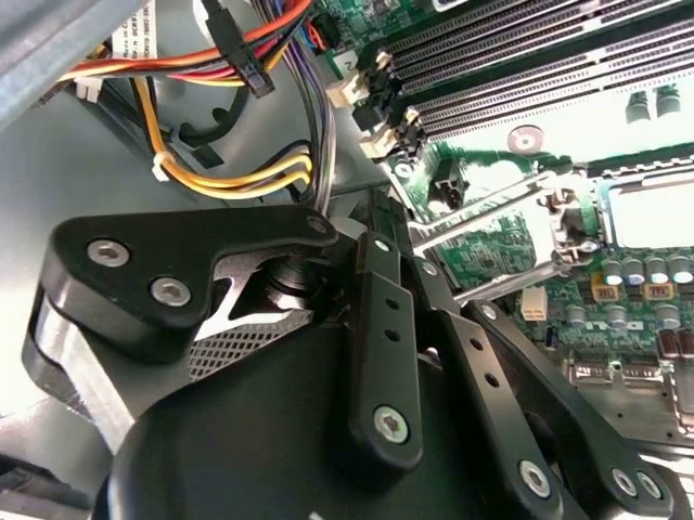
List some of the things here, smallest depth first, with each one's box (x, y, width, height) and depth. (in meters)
1. metal lever: [465, 301, 208, 218]; 0.082 m
2. black cable connector: [203, 0, 71, 98]; 0.095 m
3. white plastic connector: [326, 72, 44, 35]; 0.122 m
4. green motherboard: [319, 0, 375, 360]; 0.132 m
5. white plastic connector: [359, 126, 39, 33]; 0.134 m
6. cylindrical capacitor: [668, 255, 26, 29]; 0.158 m
7. cylindrical capacitor: [645, 257, 24, 27]; 0.162 m
8. cylindrical capacitor: [622, 258, 23, 28]; 0.166 m
9. white plastic connector: [74, 77, 29, 26]; 0.170 m
10. cylindrical capacitor: [602, 259, 20, 27]; 0.171 m
11. cylindrical capacitor: [655, 303, 26, 26]; 0.182 m
12. cylindrical capacitor: [678, 328, 16, 31]; 0.193 m
13. cylindrical capacitor: [606, 306, 21, 23]; 0.195 m
14. cylindrical capacitor: [657, 330, 22, 29]; 0.196 m
15. white plastic connector: [520, 287, 28, 35]; 0.197 m
16. cylindrical capacitor: [566, 306, 21, 23]; 0.204 m

